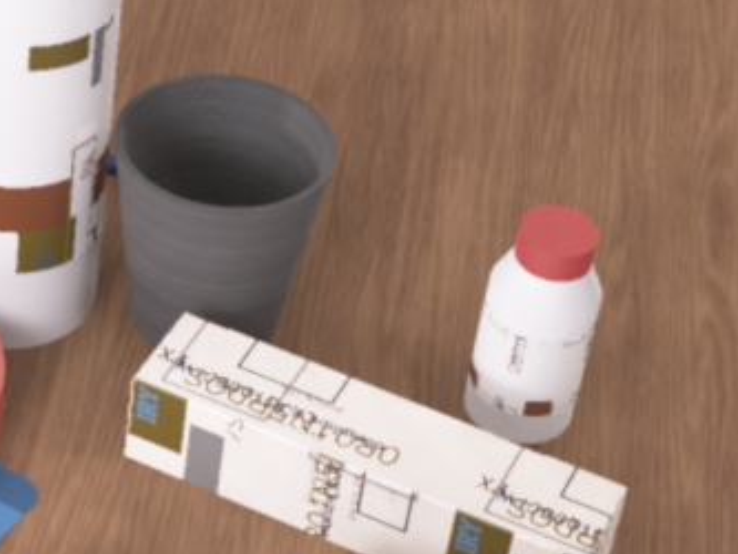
How far into the scene is the box at pixel (375, 473), counting from the camera, in centimeters? Tell me briefly.
Answer: 98.0 centimeters.
Is the spot at pixel (504, 450) set back farther from the camera than the spot at pixel (231, 21)? Return a boolean.
Answer: False
Give me the range from the camera to the cup at pixel (229, 167). Give it in centimeters. Answer in a sentence.
Answer: It's about 109.1 centimeters away.
Estimate the camera's range to the spot at pixel (207, 371). Give it in centimeters. Tell me briefly.
Answer: Roughly 100.9 centimeters from the viewpoint.
Compared to the bottle at pixel (535, 329), how much farther from the lens is the spot at pixel (364, 169), in centimeters? Answer in a sentence.
Answer: It's 15.8 centimeters farther away.
How far do you reckon the bottle at pixel (535, 329) is from the cup at pixel (229, 167), in centimeters? Tell me briefly.
Answer: Roughly 15.1 centimeters in a straight line.
Camera-to-spot at pixel (426, 424) range, in centimeters? Answer in a sentence.
Answer: It's 100.3 centimeters away.
Estimate the camera's range to the spot at pixel (145, 58). Give it in centimeters. Tell me briefly.
Answer: Somewhere near 122.4 centimeters.
